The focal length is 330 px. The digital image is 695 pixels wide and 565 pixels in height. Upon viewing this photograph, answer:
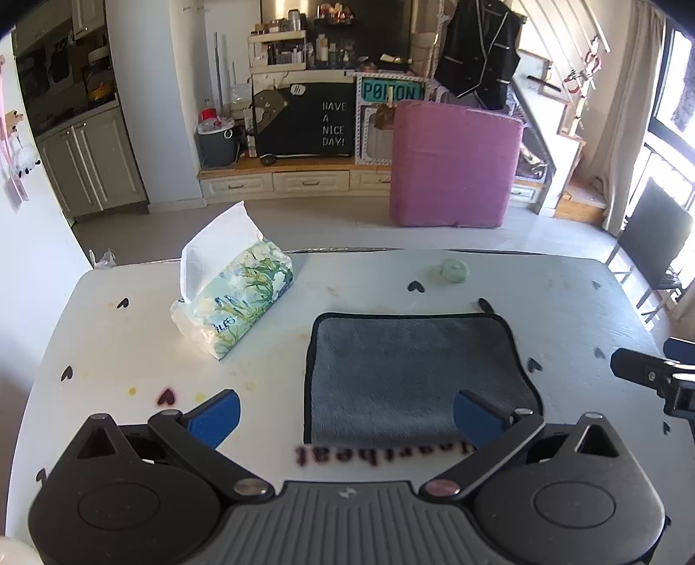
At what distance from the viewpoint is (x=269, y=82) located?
1.437m

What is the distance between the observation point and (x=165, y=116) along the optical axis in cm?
140.9

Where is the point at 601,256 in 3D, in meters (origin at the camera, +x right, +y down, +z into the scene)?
(1.826, -0.446, 1.802)

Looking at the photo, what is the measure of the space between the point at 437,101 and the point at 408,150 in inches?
14.66

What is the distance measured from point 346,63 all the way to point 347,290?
1.676 metres

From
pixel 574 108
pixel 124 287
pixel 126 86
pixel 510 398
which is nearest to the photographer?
pixel 510 398

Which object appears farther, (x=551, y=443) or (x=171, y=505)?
(x=551, y=443)

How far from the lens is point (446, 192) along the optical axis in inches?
65.68

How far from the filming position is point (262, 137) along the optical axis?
1725mm

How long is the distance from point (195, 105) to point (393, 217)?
1451 millimetres

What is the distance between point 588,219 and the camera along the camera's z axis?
2.037 m

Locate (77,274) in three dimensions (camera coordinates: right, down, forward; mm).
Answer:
(-995, -159, 863)

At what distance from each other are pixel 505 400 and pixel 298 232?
1564 mm

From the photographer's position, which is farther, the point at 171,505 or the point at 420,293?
the point at 420,293

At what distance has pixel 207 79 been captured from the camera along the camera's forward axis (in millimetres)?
1477

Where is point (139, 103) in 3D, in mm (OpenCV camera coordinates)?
(-1219, -1240, 1264)

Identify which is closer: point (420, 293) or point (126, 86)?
point (420, 293)

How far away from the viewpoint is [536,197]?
1981 millimetres

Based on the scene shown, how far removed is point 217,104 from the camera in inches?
65.74

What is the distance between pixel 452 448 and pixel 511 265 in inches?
14.65

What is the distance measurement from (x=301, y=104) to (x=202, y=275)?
165.4cm

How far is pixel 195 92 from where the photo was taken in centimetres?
146.8

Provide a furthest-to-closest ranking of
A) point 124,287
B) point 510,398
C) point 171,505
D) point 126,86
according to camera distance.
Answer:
point 126,86 → point 124,287 → point 510,398 → point 171,505
